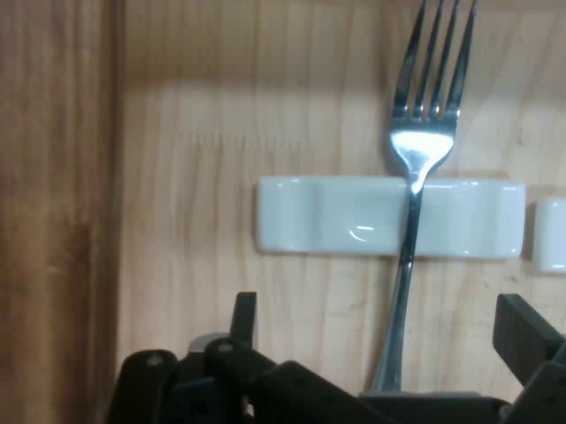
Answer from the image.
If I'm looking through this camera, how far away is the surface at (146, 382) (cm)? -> That's 11.2 cm.
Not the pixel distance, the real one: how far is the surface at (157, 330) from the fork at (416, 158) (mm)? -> About 146 mm.
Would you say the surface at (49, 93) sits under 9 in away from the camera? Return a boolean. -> True
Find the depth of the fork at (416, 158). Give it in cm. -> About 23.2 cm from the camera.
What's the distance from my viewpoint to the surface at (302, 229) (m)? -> About 0.240 m from the camera.
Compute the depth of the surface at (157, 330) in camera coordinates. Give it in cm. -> Depth: 26.0 cm.
